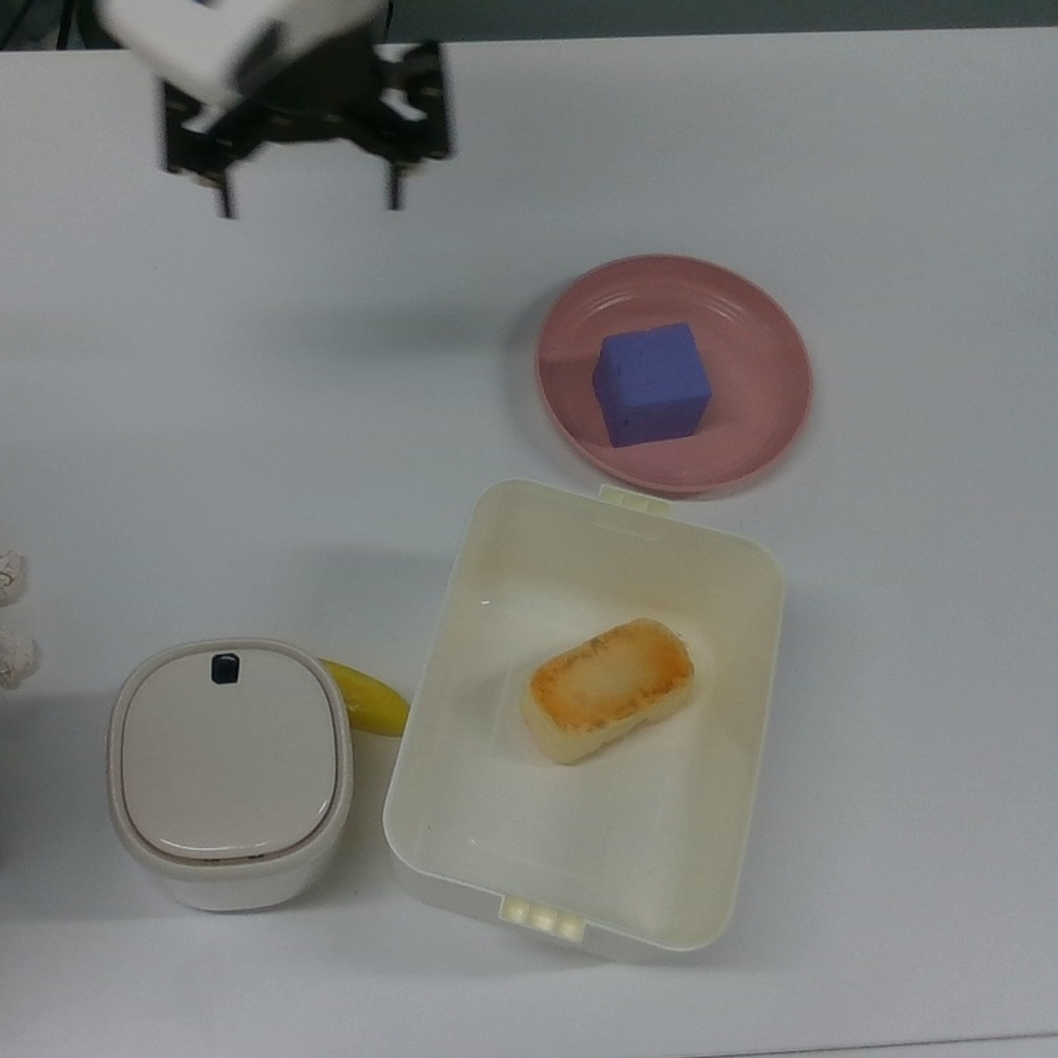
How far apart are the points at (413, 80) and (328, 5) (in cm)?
10.2
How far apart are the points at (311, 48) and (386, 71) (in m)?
0.076
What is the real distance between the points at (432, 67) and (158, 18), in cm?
16.1
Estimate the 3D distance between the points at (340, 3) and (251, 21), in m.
0.046
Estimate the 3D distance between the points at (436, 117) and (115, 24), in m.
0.183
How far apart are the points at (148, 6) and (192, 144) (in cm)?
15.3
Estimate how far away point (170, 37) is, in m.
0.531
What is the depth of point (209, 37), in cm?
52.9
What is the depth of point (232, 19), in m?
0.528
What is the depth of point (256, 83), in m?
0.603
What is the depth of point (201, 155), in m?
0.688
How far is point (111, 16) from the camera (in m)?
0.542
